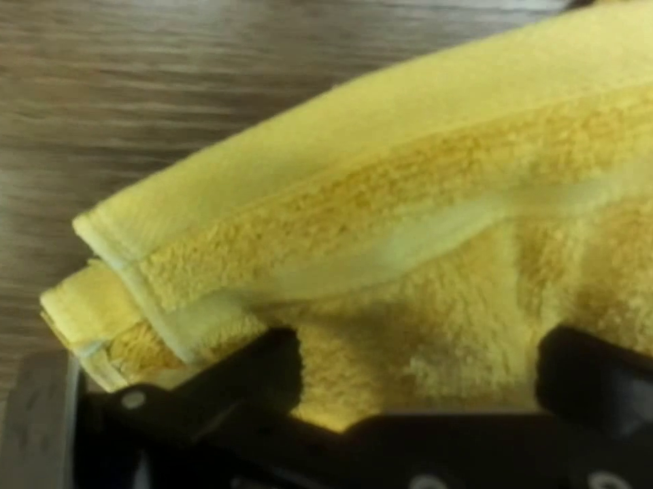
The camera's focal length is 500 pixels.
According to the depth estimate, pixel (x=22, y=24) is 12 cm from the camera.
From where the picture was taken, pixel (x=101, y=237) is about 12 cm away.
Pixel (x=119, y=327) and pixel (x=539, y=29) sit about 12 cm from each other.
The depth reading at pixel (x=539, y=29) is 11 cm.
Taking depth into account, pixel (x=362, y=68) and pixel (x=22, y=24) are 8 cm apart.
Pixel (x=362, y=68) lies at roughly 12 cm from the camera.
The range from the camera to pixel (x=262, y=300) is 13 cm.
